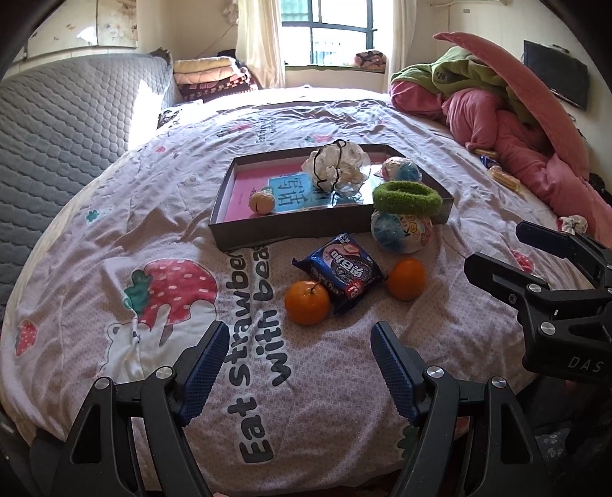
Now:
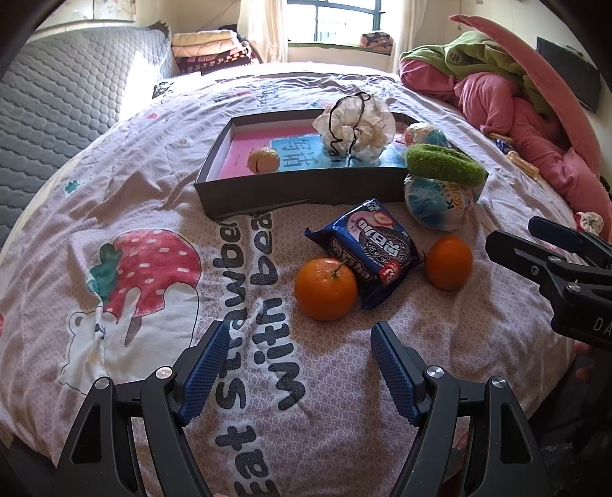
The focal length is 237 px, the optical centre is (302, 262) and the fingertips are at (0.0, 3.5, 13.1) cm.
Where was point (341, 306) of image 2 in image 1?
[316, 314]
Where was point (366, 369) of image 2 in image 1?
[334, 357]
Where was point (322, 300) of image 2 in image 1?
[302, 310]
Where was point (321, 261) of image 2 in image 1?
[302, 282]
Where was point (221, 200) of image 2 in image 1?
[229, 236]
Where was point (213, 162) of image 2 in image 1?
[221, 204]
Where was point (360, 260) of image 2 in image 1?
[331, 281]
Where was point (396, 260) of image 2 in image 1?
[360, 280]
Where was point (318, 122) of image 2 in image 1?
[305, 167]
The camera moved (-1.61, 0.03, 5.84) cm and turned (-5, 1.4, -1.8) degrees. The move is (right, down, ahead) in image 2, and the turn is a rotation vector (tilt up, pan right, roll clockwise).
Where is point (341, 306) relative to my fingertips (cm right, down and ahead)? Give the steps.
Match in image 1: (316, 314)
Lens distortion: small
Corrected for the turn = (316, 314) rotated by (5, -1.4, 1.8) degrees = (309, 293)
Parallax in x = 309 − 341 = -32 px
Pixels from centre = 309 − 302 = 7 px
Depth = (focal length × move right − pixels from centre × move ahead) ÷ parallax = (237 × (-1.61) − 7 × 5.84) ÷ (-32) = (-381.57 − 40.88) ÷ (-32) = -422.45 ÷ (-32) = 13.2 cm
Right of the camera = (x − centre x) × depth ÷ focal length = (341 − 302) × 13.2 ÷ 237 = 2.2 cm
Down from the camera = (y − centre y) × depth ÷ focal length = (306 − 262) × 13.2 ÷ 237 = 2.5 cm
From the fingertips = (right, down, depth) − fingertips = (2.2, 2.5, 13.2) − (0.0, 3.5, 13.1) = (2.2, -1.0, 0.1) cm
Between the fingers? maybe
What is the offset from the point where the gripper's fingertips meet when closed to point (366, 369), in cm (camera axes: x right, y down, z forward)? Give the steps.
Match in image 1: (334, 357)
Lens distortion: too large to triangulate
Depth by eye ≈ 11.5 cm
Right of the camera ≈ 3.4 cm
Down from the camera ≈ 5.8 cm
From the fingertips = (right, down, depth) − fingertips = (3.4, 5.8, 11.5) − (0.0, 3.5, 13.1) = (3.4, 2.3, -1.6) cm
Between the fingers? maybe
